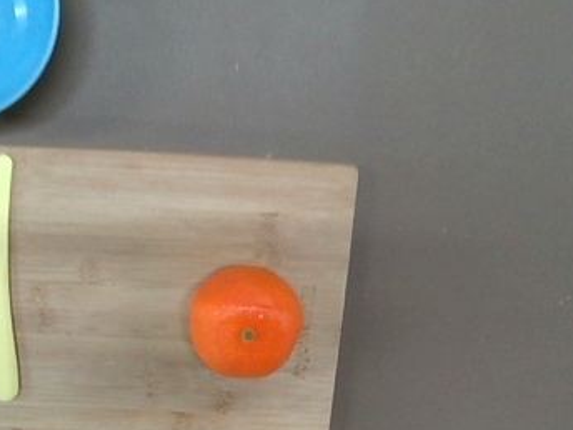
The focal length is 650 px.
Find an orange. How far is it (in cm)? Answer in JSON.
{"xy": [249, 317], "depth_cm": 39.6}
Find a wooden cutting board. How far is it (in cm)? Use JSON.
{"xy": [119, 234], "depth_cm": 43.7}
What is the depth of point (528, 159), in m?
0.442
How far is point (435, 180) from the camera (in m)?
0.445
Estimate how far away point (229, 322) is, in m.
0.397
